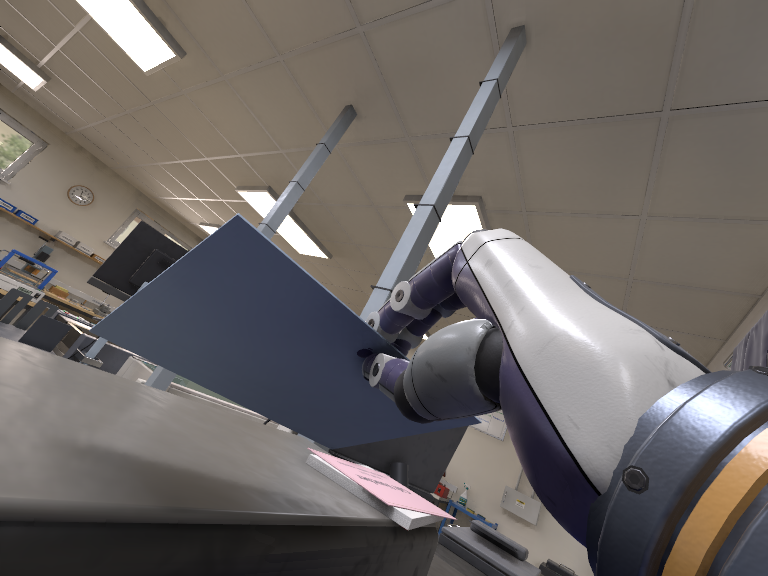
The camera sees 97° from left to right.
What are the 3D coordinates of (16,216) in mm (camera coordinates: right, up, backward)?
(-4787, 931, -4422)

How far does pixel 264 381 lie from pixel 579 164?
1.99 metres

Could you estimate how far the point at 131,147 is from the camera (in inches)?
165.10

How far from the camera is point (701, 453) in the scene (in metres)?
0.05

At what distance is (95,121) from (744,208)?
583.4 centimetres

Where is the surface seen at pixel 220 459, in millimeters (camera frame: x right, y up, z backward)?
(-137, -143, -284)

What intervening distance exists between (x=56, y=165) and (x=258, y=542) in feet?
22.16

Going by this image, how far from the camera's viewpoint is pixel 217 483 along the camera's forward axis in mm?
232

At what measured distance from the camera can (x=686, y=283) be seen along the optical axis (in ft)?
6.92

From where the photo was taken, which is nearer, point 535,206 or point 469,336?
point 469,336

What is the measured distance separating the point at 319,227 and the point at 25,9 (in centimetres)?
284.8

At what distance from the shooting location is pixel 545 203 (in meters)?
2.06

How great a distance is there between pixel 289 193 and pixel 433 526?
1.68 metres

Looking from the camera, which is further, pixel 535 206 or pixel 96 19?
pixel 96 19

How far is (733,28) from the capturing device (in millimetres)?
1095

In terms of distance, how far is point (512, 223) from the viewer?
2340mm

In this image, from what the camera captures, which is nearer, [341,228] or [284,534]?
[284,534]

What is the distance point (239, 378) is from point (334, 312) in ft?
0.35

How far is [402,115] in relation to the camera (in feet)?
6.46

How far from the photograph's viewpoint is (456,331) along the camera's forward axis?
0.10 m

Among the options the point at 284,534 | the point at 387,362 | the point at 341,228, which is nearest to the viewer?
the point at 387,362

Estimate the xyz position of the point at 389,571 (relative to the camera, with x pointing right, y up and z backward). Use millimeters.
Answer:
(6, -306, -367)

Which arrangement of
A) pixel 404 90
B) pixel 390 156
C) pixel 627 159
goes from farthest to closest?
1. pixel 390 156
2. pixel 404 90
3. pixel 627 159
